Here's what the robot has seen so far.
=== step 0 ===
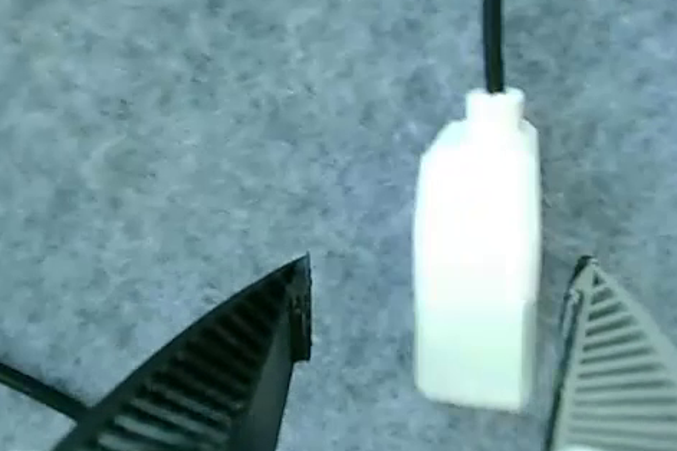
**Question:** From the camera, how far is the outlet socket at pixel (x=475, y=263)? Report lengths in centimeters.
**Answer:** The outlet socket at pixel (x=475, y=263) has a depth from the camera of 11.8 centimeters.

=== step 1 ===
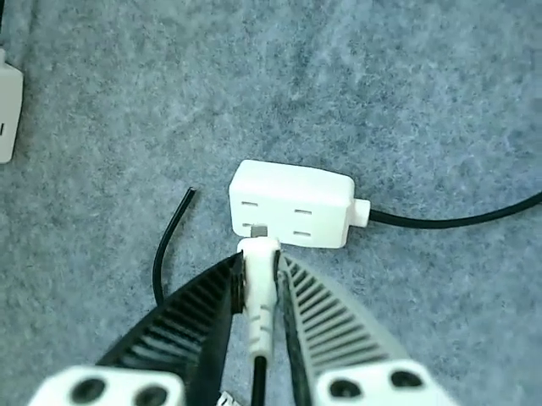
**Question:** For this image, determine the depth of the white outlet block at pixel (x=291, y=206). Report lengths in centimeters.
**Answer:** The white outlet block at pixel (x=291, y=206) is at a depth of 14.2 centimeters.

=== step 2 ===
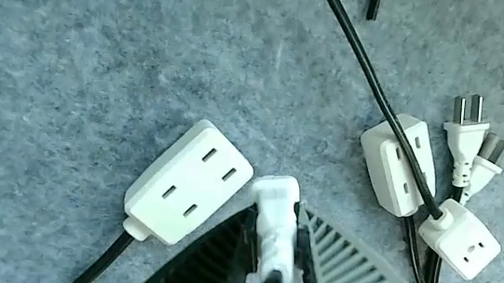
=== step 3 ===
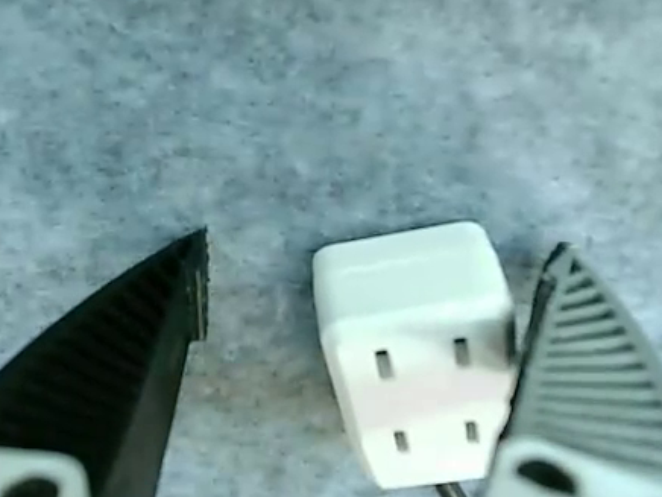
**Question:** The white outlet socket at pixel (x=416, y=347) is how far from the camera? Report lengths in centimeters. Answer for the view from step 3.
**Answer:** The white outlet socket at pixel (x=416, y=347) appears at a camera distance of 10.5 centimeters.

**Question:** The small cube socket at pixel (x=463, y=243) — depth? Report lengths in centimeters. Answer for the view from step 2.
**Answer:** Relative to the camera, the small cube socket at pixel (x=463, y=243) sits at a depth of 24.2 centimeters.

